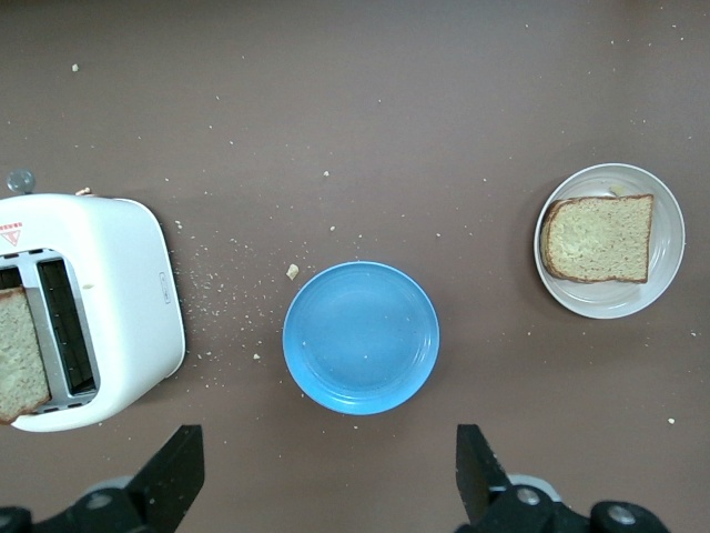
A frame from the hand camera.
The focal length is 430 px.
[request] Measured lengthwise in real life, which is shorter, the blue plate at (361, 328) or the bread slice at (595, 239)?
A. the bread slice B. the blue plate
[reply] A.
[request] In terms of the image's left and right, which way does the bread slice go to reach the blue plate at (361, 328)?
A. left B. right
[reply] A.
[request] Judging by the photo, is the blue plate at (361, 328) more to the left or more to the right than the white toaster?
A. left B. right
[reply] B.
